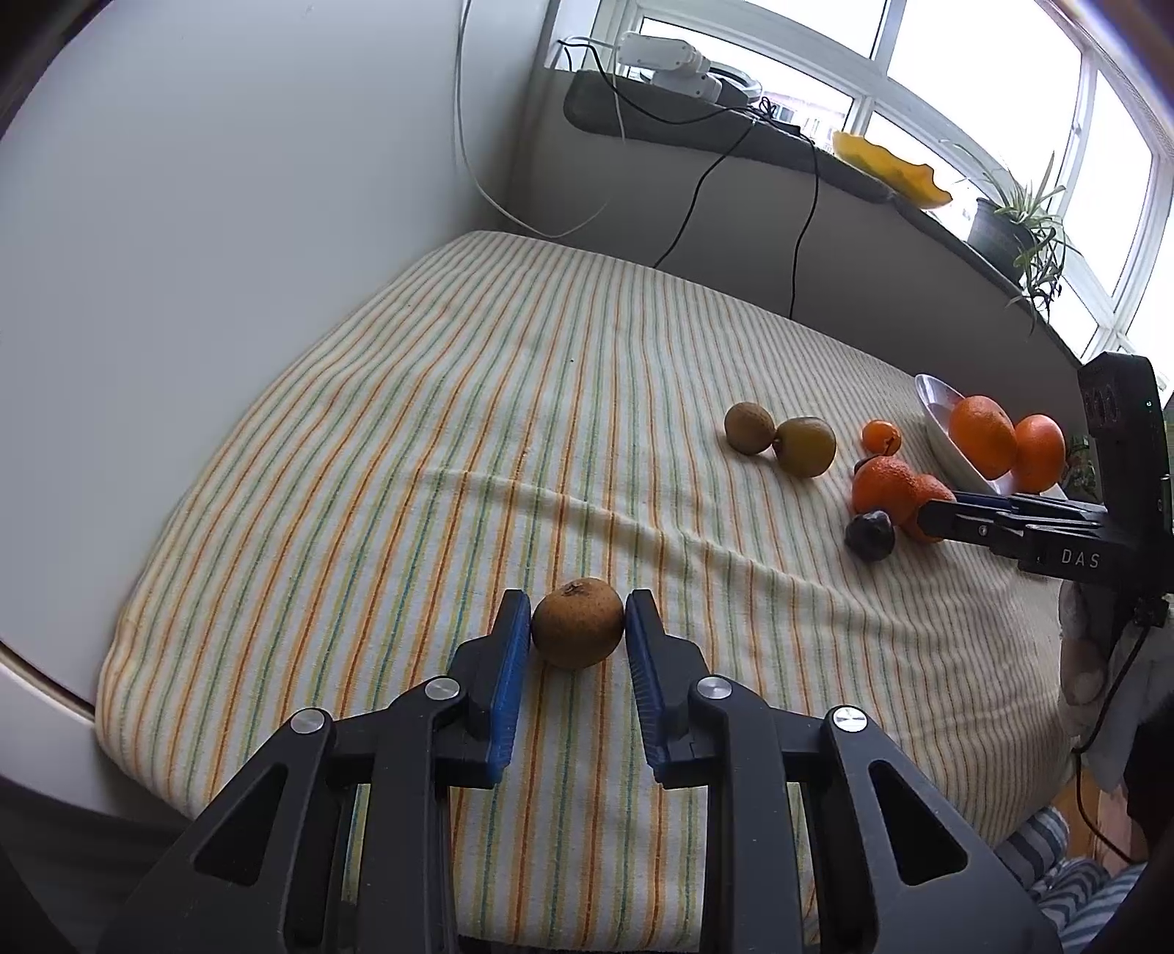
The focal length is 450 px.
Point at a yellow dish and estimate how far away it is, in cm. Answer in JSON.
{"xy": [891, 169], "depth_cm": 37.4}
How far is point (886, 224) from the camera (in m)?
0.42
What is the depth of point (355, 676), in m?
0.11
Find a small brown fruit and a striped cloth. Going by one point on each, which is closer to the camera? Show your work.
Small brown fruit: pixel (577, 621), depth ≈ 11.2 cm
Striped cloth: pixel (476, 410), depth ≈ 19.6 cm
Compare the depths: 11.2 < 19.6
Closer to the camera: small brown fruit
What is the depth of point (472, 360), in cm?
22.3
